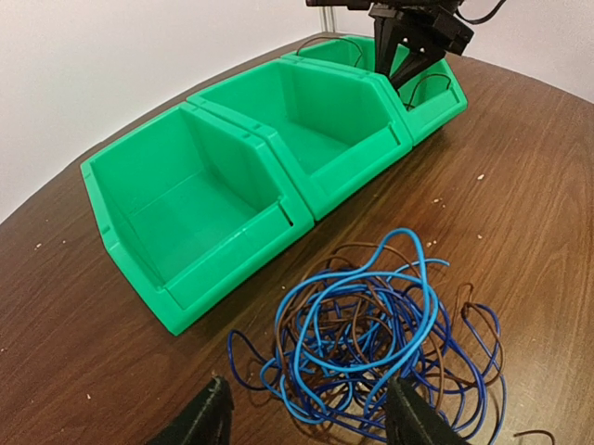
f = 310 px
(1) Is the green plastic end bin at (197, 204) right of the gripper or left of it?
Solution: left
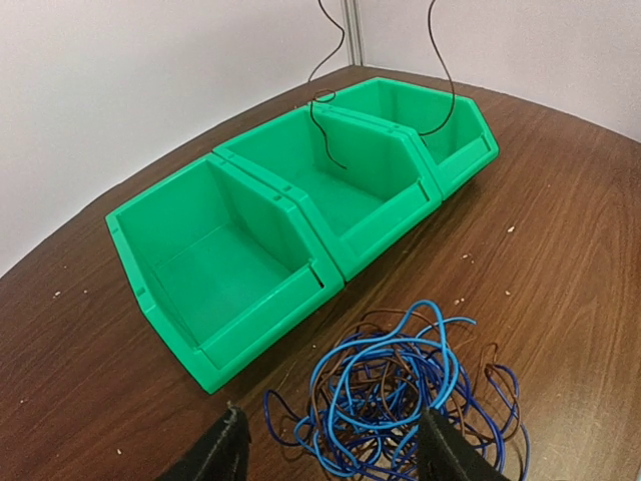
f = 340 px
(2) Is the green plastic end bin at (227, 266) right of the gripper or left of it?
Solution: left
